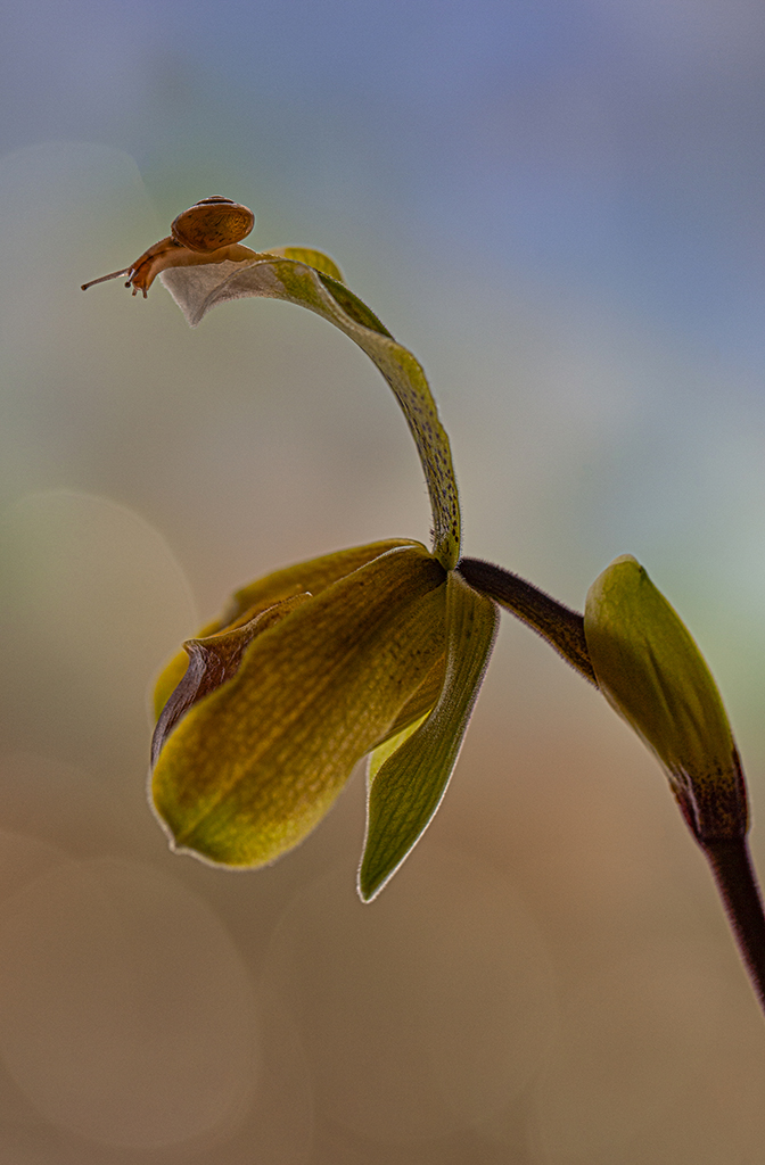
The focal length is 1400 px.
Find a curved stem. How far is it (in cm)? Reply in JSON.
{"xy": [533, 611], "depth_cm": 17.7}
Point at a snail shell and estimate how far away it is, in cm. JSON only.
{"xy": [212, 224], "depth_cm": 17.6}
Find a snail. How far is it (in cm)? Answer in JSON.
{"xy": [191, 242], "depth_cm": 17.7}
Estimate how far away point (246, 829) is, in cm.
16.1
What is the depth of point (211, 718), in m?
0.16
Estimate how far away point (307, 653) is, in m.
0.17
